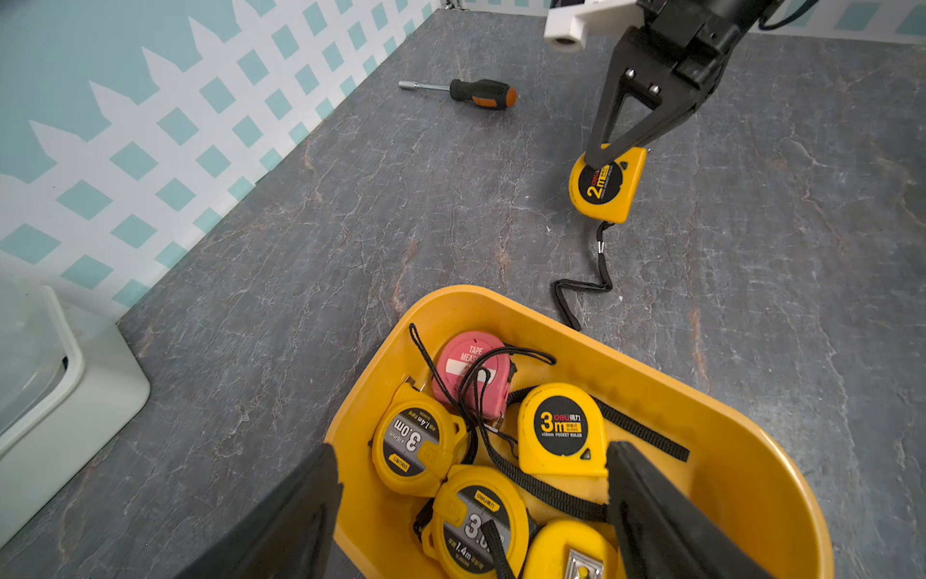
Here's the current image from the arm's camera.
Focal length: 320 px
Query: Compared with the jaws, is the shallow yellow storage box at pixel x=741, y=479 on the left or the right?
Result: right
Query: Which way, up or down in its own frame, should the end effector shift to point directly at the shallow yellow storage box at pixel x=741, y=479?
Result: down
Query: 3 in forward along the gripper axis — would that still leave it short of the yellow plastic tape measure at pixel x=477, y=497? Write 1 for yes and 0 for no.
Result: 0
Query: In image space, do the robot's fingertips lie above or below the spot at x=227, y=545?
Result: above
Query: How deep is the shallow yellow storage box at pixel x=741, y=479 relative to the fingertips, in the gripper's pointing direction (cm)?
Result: 5
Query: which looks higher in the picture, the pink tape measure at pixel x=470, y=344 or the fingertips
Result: the pink tape measure at pixel x=470, y=344
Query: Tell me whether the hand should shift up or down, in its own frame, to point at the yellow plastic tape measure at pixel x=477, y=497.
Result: down
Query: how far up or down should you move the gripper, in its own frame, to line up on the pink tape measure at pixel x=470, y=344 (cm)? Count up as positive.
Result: -7
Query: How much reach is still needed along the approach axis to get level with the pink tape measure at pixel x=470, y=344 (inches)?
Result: 6
